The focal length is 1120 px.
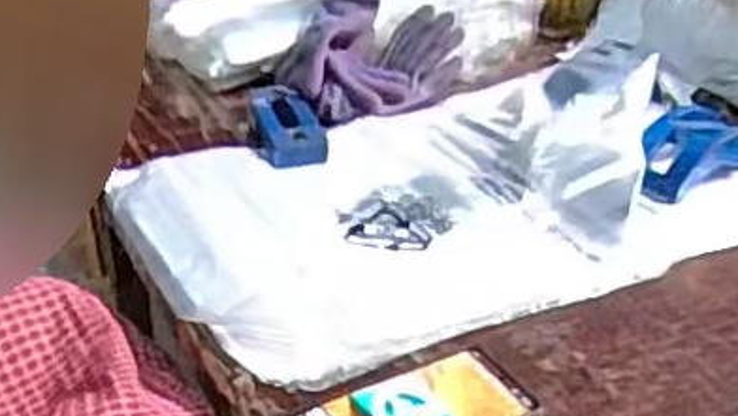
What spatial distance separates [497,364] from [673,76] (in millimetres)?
501

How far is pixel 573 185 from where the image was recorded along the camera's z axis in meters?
0.902

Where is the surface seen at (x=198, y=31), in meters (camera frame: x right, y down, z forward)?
(-0.167, -0.173, 1.115)

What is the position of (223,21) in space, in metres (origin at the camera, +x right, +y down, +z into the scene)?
(-0.144, -0.182, 1.120)

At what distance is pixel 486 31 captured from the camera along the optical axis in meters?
1.131

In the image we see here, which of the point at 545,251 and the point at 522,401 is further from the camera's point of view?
the point at 545,251

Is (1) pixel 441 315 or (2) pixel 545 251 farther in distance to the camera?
(2) pixel 545 251

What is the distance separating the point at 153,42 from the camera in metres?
1.112

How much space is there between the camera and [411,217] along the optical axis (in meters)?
0.876

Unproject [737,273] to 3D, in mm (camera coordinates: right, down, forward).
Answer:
(273, 49, 832)

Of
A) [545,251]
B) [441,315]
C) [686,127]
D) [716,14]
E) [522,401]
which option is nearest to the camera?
[522,401]

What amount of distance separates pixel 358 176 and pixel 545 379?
0.279 metres

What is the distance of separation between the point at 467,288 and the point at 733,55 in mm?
445

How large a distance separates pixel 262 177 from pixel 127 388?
0.260 m

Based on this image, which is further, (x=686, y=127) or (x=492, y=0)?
(x=492, y=0)

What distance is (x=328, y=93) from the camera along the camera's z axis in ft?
3.343

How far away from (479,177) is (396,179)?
0.222ft

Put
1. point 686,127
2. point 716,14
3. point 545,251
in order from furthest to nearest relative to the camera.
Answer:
1. point 716,14
2. point 686,127
3. point 545,251

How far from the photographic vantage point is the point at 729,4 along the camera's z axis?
1.107 metres

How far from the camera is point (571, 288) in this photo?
801mm

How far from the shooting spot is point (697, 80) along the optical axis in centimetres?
110.3

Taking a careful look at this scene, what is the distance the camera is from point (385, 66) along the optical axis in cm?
108.7

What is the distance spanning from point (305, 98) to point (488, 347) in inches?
14.16
